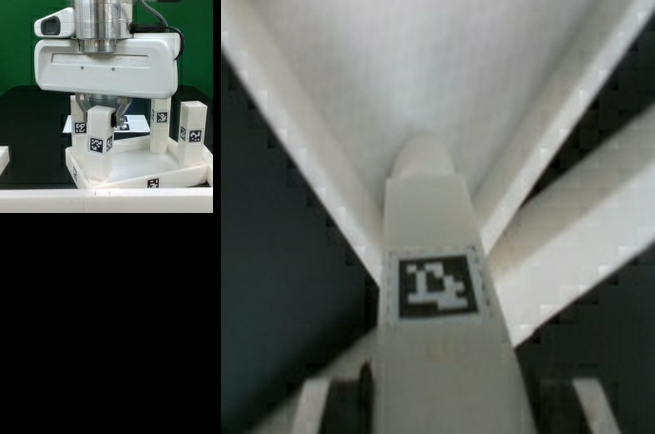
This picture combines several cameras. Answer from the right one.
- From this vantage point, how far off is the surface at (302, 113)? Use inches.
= 6.5
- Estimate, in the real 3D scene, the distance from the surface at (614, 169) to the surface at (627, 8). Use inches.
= 1.6
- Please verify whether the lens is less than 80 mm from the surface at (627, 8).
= No
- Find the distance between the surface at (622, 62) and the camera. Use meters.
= 0.183
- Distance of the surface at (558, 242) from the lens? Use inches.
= 6.7
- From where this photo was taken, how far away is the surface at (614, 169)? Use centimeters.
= 17.7
